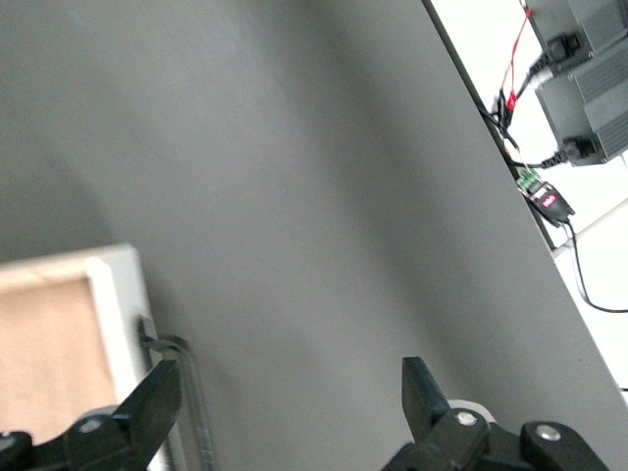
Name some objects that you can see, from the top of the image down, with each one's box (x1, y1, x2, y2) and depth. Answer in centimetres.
- small green circuit board: [516, 169, 541, 192]; 52.1 cm
- white wooden frame: [0, 244, 186, 471]; 26.9 cm

